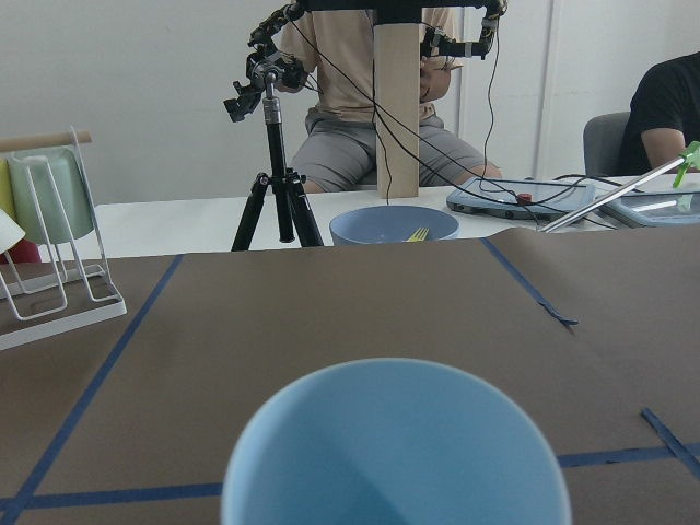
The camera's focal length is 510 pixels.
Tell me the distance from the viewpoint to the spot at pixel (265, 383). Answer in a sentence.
The camera is separated from the spot at pixel (265, 383) by 39.6 centimeters.
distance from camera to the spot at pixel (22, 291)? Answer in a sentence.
The spot at pixel (22, 291) appears at a camera distance of 55.8 centimeters.
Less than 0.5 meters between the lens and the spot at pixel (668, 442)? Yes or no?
yes
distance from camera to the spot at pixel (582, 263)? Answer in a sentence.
The depth of the spot at pixel (582, 263) is 58.9 centimeters.
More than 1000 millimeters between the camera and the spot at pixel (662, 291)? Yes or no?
no
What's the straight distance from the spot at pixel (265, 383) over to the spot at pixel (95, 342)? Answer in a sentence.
Taking depth into account, the spot at pixel (265, 383) and the spot at pixel (95, 342) are 18.0 centimeters apart.
